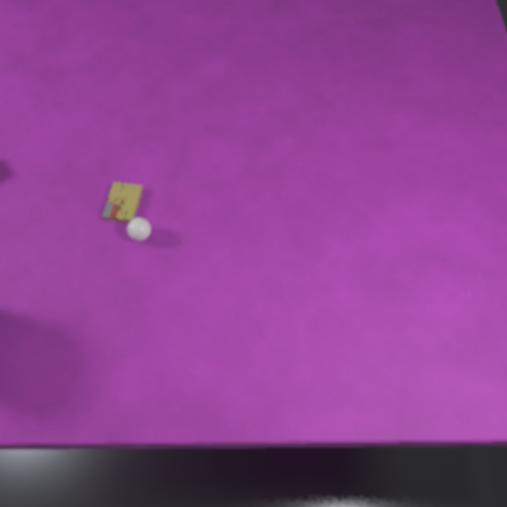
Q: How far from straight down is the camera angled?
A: 29 degrees
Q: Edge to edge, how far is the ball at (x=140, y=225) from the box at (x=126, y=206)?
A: 0.3 inches
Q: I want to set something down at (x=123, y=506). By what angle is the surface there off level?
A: 0 degrees
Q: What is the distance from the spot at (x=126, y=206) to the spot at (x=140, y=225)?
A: 2.0 inches
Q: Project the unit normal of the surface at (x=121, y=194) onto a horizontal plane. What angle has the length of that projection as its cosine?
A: 90 degrees
